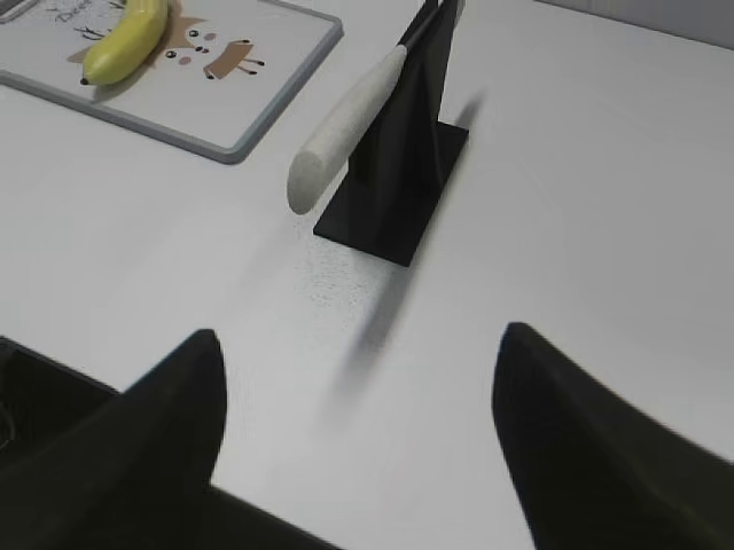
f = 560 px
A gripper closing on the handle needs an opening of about 2.1 cm.
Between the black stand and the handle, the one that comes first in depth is the handle.
